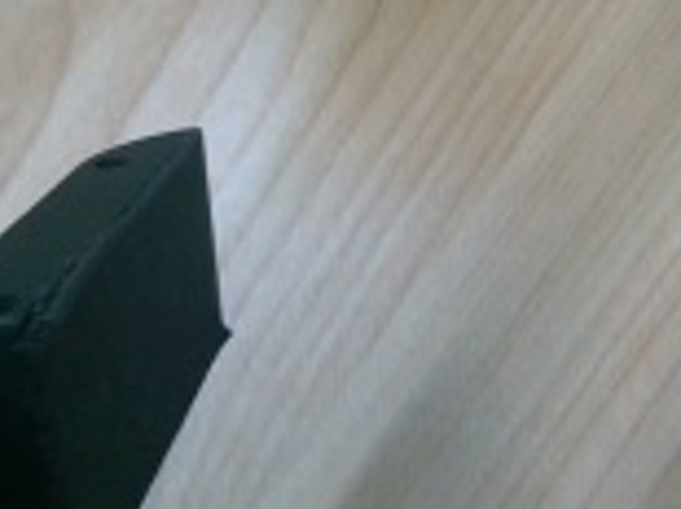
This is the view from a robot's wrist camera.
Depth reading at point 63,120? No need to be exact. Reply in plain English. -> From the viewpoint of this photo, point 63,120 is 16 cm away.
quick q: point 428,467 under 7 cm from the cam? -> No
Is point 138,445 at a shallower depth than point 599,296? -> Yes
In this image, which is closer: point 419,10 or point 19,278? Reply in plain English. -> In this photo, of point 419,10 and point 19,278, the one closer to the camera is point 19,278.
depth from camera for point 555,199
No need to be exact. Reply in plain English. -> Measured from the camera, point 555,199 is 14 cm away.
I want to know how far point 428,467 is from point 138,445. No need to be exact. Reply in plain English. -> Taking depth into account, point 428,467 and point 138,445 are 6 cm apart.
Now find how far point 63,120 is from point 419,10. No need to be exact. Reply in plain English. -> Point 63,120 lies at a distance from point 419,10 of about 6 cm.
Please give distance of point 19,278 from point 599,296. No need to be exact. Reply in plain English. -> The distance of point 19,278 from point 599,296 is about 9 cm.
